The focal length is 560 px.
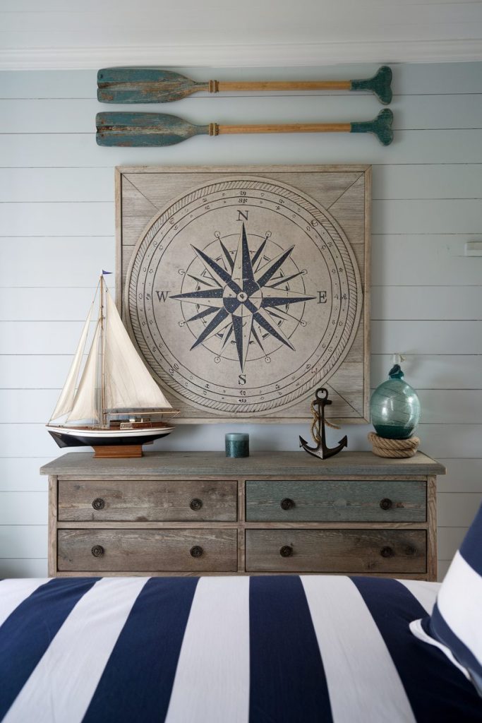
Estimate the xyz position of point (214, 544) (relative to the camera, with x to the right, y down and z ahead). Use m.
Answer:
(-0.10, 0.70, 2.15)

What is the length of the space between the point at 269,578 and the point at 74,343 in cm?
165

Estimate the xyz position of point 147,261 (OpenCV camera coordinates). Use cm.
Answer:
(-42, -45, 252)

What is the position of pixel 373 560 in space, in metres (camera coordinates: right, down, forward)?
(0.50, 0.76, 2.14)

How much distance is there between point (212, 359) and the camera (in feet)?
8.29

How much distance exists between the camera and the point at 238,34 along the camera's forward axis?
241 centimetres

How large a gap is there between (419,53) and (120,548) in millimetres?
2450

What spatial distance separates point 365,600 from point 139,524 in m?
1.25

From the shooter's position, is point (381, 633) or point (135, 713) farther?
point (381, 633)

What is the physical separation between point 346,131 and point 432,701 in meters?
2.28

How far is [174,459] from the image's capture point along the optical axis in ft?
7.45

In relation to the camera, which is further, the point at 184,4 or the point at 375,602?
the point at 184,4

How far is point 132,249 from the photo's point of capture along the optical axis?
253 cm

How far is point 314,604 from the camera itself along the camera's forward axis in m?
1.08

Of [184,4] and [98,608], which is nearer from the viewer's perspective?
[98,608]

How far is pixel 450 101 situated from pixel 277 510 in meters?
1.94

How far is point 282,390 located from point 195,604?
1.50 metres

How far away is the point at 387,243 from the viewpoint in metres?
2.54

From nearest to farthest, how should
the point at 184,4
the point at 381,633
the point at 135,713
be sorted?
the point at 135,713 < the point at 381,633 < the point at 184,4

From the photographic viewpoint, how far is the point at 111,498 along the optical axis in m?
2.17

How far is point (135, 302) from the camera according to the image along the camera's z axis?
2527 mm

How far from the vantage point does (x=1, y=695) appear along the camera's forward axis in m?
0.81

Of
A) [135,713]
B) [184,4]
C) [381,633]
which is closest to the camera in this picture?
[135,713]
